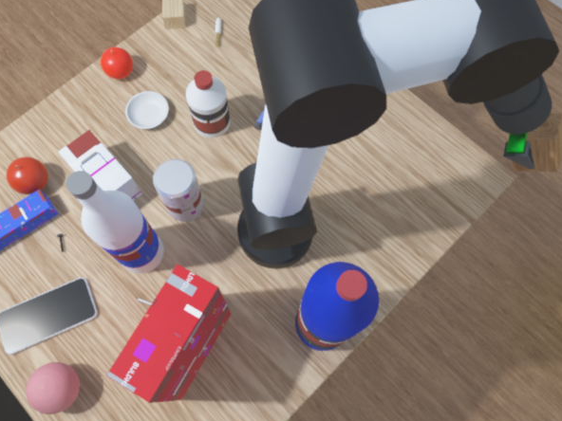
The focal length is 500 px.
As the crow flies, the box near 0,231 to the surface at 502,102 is 77.4 cm.
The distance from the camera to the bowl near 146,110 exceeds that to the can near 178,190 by 18.2 cm.
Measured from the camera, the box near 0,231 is 81.4 cm away.
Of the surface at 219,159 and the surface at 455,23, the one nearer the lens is the surface at 455,23.
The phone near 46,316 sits 79.6 cm from the camera.
